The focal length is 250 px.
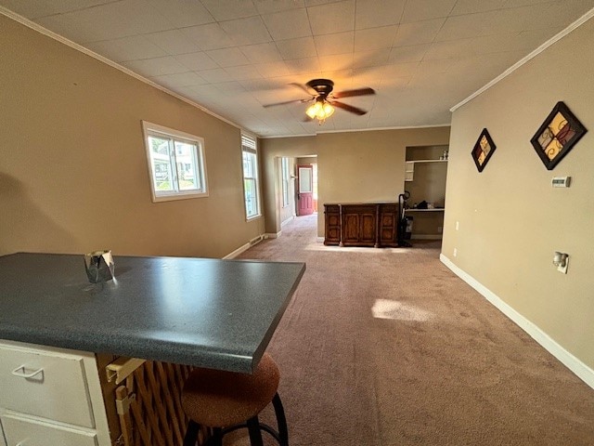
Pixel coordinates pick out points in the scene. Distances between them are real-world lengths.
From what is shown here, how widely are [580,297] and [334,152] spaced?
445 cm

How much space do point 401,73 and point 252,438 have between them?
3.09 m

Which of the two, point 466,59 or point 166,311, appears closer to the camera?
point 166,311

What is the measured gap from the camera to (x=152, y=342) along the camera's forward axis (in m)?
0.66

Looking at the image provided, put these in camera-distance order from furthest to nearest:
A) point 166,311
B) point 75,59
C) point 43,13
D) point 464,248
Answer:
point 464,248 > point 75,59 > point 43,13 > point 166,311

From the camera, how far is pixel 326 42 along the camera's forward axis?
6.45 ft

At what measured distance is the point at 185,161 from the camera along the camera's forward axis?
3.53 meters

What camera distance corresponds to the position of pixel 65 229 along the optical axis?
1898mm

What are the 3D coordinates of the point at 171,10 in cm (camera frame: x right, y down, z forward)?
(-80, -134, 160)

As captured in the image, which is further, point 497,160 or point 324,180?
point 324,180

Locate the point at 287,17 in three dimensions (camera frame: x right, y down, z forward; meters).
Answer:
(-0.06, -1.36, 1.67)

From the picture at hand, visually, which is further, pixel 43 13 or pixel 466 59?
pixel 466 59

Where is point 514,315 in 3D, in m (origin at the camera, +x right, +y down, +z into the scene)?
(2.05, 0.87, 2.38)

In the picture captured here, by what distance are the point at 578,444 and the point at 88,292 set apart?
2.40 meters

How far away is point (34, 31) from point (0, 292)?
1.83 m

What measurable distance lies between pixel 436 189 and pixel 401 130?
1.56 meters

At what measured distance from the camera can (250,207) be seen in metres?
5.71

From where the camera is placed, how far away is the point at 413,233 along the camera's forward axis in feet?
19.2

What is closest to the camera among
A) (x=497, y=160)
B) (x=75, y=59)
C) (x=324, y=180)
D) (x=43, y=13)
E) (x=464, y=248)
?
(x=43, y=13)

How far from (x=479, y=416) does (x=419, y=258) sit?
124 inches

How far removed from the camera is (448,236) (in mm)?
3955

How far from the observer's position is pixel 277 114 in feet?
13.3

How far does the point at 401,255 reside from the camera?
453 centimetres
